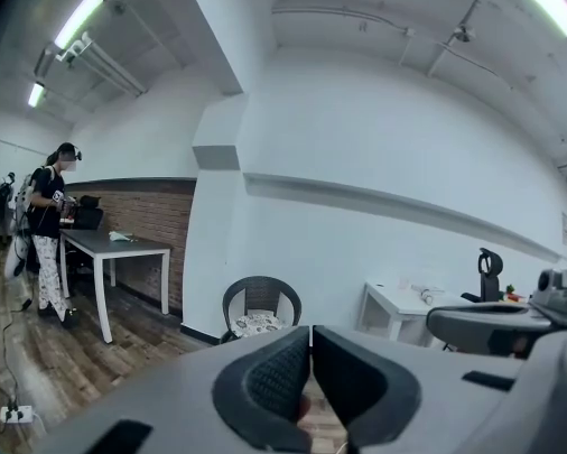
Depth reading at the point at x=369, y=167? Roughly is fine.
Answer:
1.2m
I'm trying to tell which is farther from the camera, the point at x=445, y=277 or the point at x=160, y=290.
Answer:
the point at x=160, y=290
What's the z-distance of the point at x=150, y=251 from the camera? Roughly is fine.
Answer:
1.4m
Is the point at x=398, y=137 nearer to the point the photo was taken from than the point at x=195, y=174? Answer yes or no.
Answer:
yes
The point at x=312, y=243 — depth? Roughly is fine.
Answer:
1.4m
Tell me the distance between the point at x=160, y=290 and the point at x=398, y=137. Roughly is fine.
Answer:
2.8m
